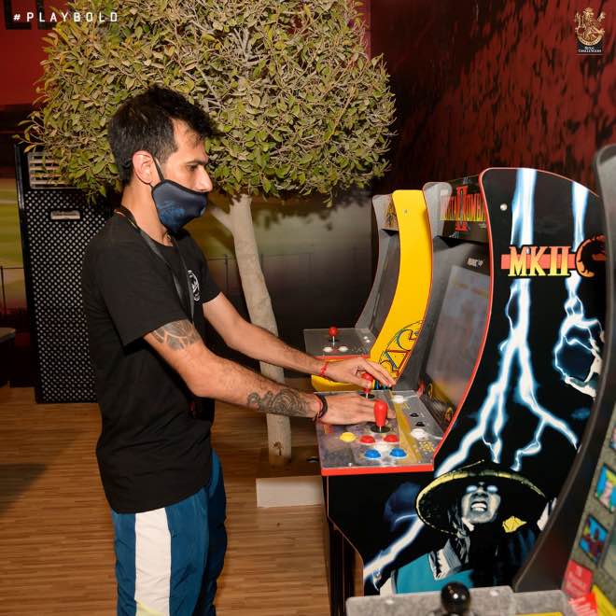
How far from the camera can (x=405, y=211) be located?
231cm

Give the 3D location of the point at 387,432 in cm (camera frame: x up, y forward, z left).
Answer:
(-32, 150, -20)

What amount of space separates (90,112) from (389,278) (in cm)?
153

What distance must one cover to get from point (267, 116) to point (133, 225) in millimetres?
1352

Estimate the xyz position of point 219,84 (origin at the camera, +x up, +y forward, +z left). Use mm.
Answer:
(978, 2592, 386)

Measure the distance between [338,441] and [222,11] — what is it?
1866 mm

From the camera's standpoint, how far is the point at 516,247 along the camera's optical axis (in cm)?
129

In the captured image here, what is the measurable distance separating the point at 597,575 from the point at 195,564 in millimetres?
935

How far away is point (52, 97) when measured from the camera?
8.96 feet

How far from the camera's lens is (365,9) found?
4.63 m

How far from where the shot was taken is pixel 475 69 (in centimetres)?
226

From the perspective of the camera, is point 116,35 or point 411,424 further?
point 116,35

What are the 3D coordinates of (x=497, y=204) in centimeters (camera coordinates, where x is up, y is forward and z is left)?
(22, 128, -41)

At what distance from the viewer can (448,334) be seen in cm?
167

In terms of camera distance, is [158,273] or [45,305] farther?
[45,305]

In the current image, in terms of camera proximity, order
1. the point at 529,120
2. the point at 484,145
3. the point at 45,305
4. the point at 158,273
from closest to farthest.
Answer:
the point at 158,273 → the point at 529,120 → the point at 484,145 → the point at 45,305

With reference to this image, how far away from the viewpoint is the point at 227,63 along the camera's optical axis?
8.46 ft

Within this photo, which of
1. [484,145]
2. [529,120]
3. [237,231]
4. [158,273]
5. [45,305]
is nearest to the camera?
[158,273]

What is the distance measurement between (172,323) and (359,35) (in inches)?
81.8

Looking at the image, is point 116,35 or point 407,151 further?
point 407,151

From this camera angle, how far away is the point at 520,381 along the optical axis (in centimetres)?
132

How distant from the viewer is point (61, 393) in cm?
503

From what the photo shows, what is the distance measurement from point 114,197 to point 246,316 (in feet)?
4.92
